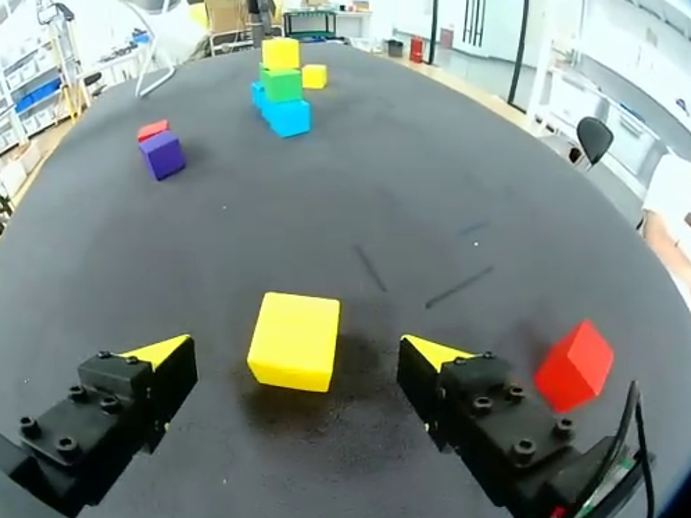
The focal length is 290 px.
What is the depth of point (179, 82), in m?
0.477
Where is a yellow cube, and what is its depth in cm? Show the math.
Location: (296, 327)
Endpoints: (253, 335), (334, 347)
Size in the image = √((334 − 253)² + (347 − 335)²) = 82 px
Physical size ≈ 2.9 cm
Depth = focal length × physical size / size in the image = 290 × 2.9 / 82 = 10.3 cm
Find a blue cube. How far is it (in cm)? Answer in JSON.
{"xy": [287, 118], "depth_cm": 26.1}
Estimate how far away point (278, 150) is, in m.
0.254
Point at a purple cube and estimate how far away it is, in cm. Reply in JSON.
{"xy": [161, 150], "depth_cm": 21.7}
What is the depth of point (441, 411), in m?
0.066
